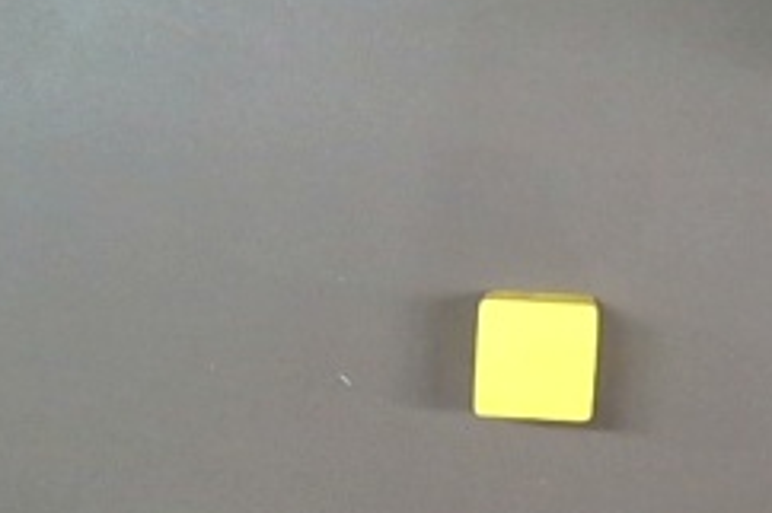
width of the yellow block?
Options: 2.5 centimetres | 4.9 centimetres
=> 4.9 centimetres
